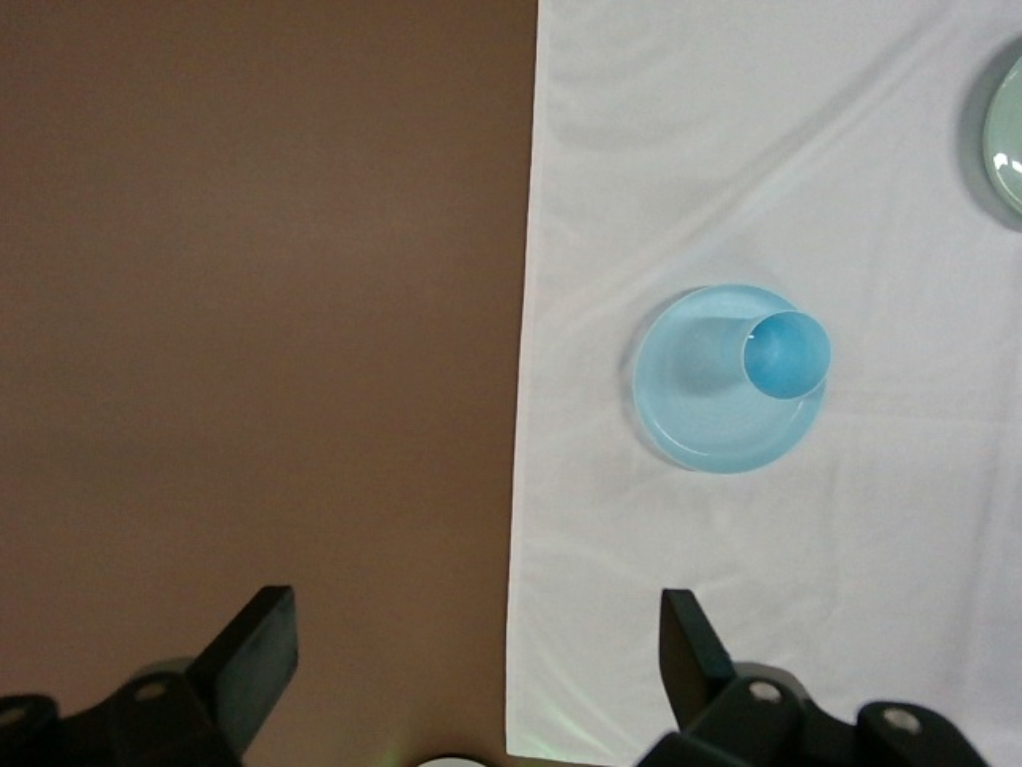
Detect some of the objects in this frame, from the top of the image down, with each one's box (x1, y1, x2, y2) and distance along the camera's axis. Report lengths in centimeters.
- white cloth: [506, 0, 1022, 767]; 57.5 cm
- light blue plate: [632, 284, 826, 473]; 61.4 cm
- blue cup: [667, 310, 830, 399]; 55.6 cm

